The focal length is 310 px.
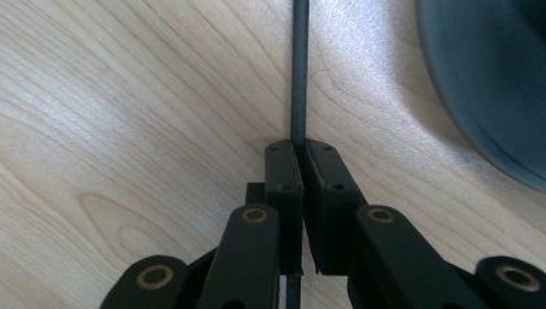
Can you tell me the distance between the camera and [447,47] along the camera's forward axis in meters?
0.095

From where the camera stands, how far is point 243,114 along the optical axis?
10.7cm

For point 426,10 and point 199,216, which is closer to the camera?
point 426,10

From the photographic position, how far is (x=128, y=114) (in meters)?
0.109

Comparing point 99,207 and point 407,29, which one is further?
point 99,207

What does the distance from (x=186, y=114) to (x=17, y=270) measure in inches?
3.95

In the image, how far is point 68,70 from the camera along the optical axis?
0.106 meters

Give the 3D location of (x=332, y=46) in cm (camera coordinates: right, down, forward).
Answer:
(1.9, -3.5, 10.0)

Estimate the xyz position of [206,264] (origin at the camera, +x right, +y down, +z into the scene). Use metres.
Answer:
(-0.014, 0.024, 0.067)

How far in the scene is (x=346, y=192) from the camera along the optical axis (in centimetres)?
7.2

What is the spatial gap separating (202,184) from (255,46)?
2.09 inches

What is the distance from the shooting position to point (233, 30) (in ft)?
0.329

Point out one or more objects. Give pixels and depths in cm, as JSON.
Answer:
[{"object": "thin black rod", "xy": [297, 57], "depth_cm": 9.9}]

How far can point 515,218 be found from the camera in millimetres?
112

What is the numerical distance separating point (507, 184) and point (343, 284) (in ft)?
0.227

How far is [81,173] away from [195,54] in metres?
0.063

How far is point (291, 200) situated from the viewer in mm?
73
